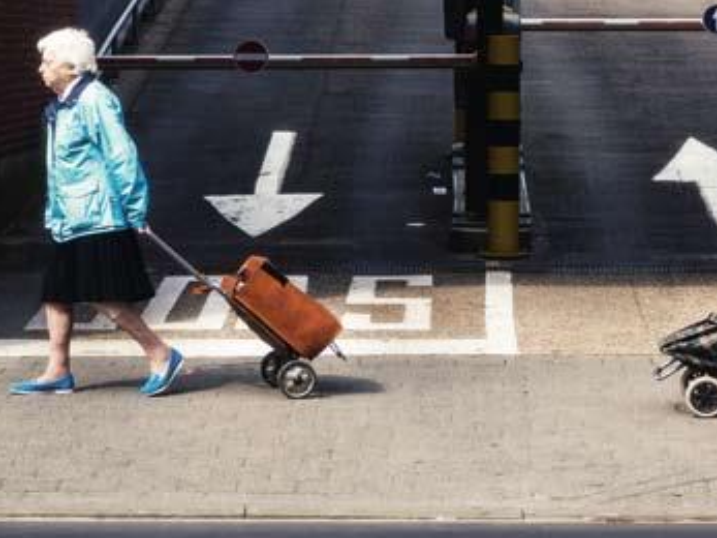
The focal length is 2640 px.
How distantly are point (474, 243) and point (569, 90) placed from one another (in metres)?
7.17

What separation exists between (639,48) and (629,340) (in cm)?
1217

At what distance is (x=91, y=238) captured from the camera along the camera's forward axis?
11895mm

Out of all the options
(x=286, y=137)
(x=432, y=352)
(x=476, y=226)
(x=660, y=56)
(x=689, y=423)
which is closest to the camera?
(x=689, y=423)

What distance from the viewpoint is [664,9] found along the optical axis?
91.9 feet

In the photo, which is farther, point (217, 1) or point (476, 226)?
point (217, 1)

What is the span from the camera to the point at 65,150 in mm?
11864

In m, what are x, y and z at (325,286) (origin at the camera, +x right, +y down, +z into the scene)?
(-0.19, 0.10, 15.20)

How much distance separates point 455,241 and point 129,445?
570cm

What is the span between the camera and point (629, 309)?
47.2 feet

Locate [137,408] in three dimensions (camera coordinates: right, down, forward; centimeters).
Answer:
(-98, 62, 1175)

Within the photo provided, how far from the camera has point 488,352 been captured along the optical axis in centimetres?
1334

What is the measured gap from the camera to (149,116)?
71.5 feet

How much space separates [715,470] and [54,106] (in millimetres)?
3585

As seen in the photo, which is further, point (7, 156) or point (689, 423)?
point (7, 156)

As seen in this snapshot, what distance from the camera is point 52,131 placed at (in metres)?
11.9

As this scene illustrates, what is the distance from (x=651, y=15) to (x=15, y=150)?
11.4m

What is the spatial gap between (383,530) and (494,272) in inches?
251

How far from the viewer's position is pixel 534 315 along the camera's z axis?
46.8 ft

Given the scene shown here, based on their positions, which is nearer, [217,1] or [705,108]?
[705,108]

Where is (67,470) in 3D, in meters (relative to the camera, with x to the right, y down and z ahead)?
(-1.12, 0.78, 10.28)

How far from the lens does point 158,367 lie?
12040 millimetres

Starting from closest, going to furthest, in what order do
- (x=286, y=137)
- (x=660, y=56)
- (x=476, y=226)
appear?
(x=476, y=226), (x=286, y=137), (x=660, y=56)
